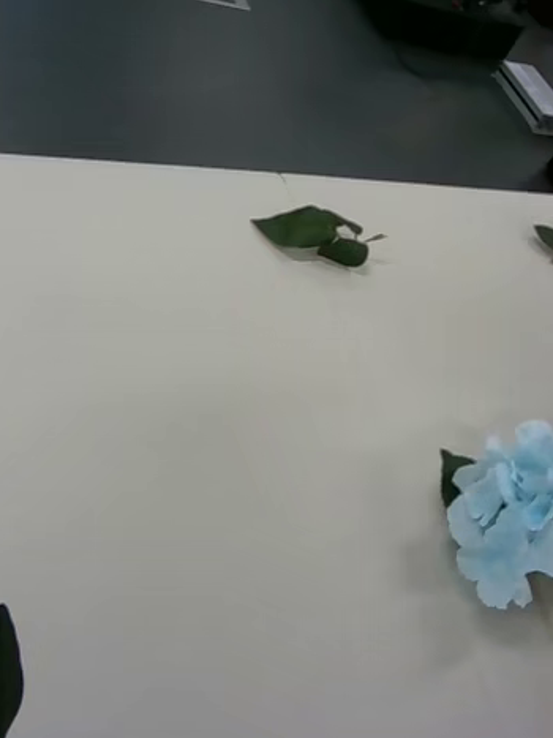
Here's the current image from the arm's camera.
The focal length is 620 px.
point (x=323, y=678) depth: 0.360 m.
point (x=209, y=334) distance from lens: 0.460 m.
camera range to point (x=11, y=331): 0.409 m.
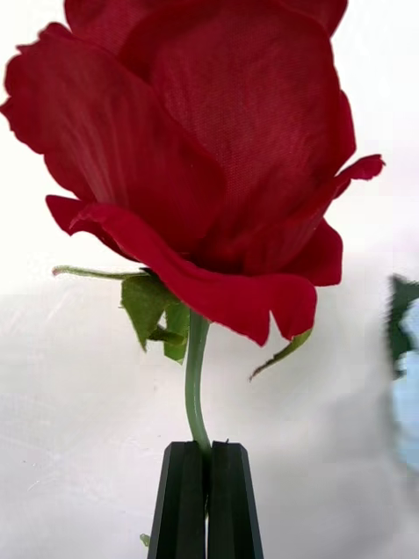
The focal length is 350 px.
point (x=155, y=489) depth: 0.173 m.
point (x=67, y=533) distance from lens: 0.164 m.
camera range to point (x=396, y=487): 0.190 m.
